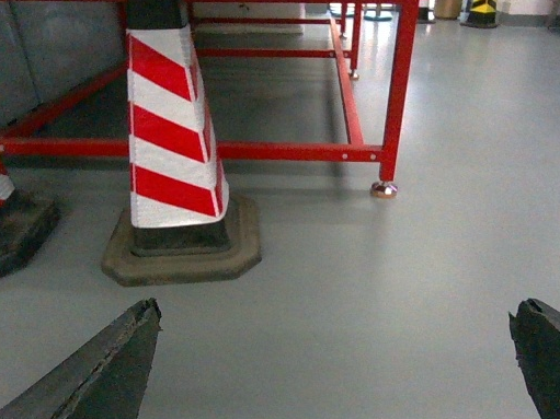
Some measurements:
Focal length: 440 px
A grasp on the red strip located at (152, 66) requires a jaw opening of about 5.6 centimetres.
